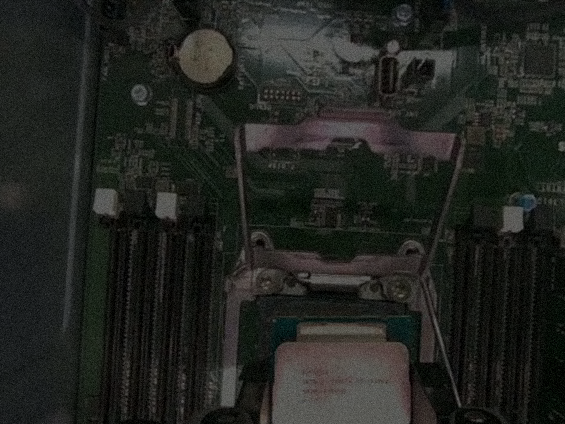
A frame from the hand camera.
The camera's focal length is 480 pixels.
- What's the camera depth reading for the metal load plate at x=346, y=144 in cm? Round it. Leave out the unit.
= 17
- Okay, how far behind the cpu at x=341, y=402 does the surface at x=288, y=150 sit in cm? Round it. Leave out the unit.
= 3
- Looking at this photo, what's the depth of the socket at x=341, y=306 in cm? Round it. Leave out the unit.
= 15
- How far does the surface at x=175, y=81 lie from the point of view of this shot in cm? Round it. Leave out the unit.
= 18
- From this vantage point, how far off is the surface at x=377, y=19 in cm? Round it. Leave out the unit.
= 17
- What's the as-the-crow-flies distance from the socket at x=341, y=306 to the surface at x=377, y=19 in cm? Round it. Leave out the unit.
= 11
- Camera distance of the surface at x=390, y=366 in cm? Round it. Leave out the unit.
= 14
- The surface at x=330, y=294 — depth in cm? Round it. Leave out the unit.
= 17
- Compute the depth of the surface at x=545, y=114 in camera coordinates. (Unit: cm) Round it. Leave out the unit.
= 17
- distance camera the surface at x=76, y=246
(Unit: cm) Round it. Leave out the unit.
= 17
